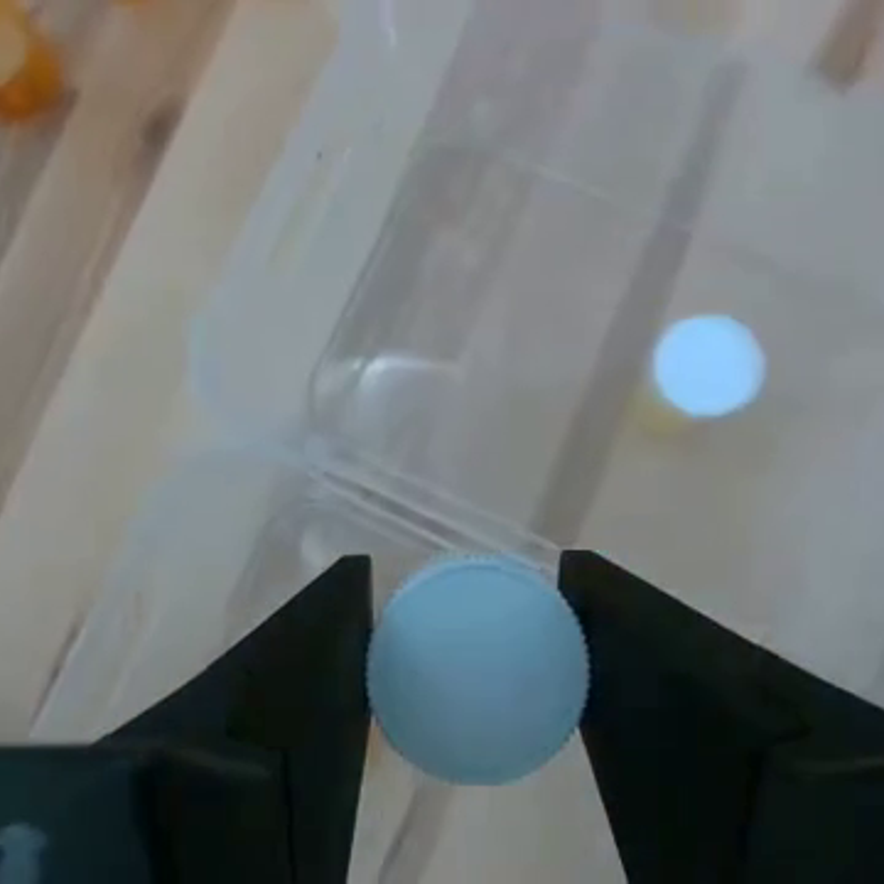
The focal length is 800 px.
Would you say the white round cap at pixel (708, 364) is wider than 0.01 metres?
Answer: yes
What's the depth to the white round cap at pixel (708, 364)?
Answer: 20.2 centimetres
